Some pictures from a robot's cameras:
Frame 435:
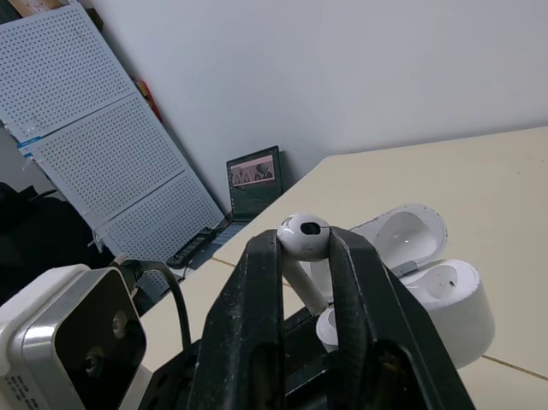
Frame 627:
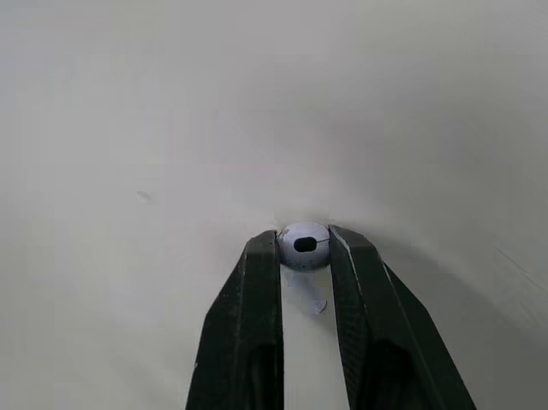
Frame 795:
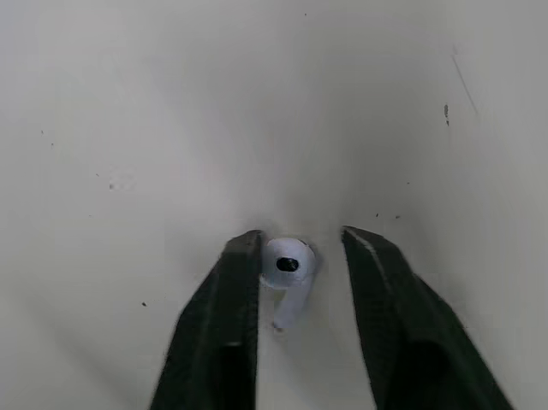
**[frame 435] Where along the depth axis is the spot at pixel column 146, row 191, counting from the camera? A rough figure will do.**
Maybe 122 cm.

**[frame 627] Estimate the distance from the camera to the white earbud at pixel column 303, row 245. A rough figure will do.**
The depth is 9 cm.

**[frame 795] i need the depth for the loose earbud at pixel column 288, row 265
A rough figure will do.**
About 9 cm from the camera.

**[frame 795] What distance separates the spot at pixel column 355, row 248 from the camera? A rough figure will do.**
Roughly 9 cm.

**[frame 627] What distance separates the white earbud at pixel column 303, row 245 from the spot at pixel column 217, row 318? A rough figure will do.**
I get 4 cm.

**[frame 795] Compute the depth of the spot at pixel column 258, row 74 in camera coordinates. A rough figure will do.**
It's about 9 cm away.

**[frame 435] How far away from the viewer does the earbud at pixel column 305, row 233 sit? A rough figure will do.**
It's roughly 10 cm from the lens.

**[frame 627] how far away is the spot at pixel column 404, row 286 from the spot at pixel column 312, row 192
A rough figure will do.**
That's roughly 5 cm.

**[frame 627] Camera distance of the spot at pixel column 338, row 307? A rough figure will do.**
The spot at pixel column 338, row 307 sits about 8 cm away.

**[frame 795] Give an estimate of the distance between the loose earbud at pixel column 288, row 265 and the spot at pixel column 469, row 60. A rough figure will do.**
About 8 cm, straight-line.

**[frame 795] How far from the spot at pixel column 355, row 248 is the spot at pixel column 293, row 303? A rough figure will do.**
Just about 3 cm.

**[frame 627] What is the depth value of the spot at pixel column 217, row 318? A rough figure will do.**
About 7 cm.

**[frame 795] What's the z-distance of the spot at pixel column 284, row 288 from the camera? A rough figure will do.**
The camera is 10 cm from the spot at pixel column 284, row 288.

